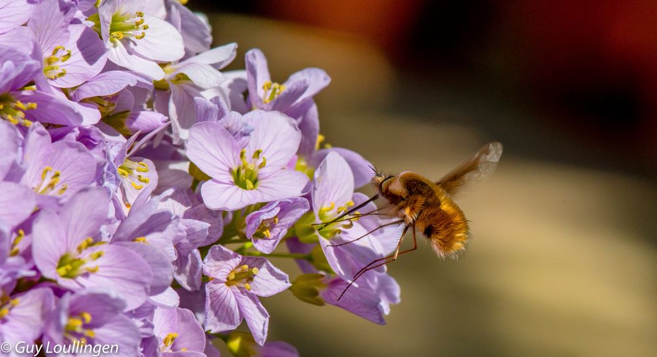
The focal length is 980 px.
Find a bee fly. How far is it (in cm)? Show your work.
Position in the image: (426, 206)
Edges: (333, 246), (501, 155)
Apparent size = √((501 - 333)² + (246 - 155)²) = 191 px
True size ≈ 2.2 cm
Distance from the camera = focal length × true size / apparent size = 980 × 2.2 / 191 = 11.3 cm
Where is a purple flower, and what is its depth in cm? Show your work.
Position in the image: (86, 251)
Edges: (41, 212), (145, 298)
Apparent size = √((145 - 41)² + (298 - 212)²) = 135 px
True size ≈ 1.2 cm
Distance from the camera = focal length × true size / apparent size = 980 × 1.2 / 135 = 8.7 cm
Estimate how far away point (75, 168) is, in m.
0.087
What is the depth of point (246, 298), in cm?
9.7
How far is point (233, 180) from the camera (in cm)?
10.1
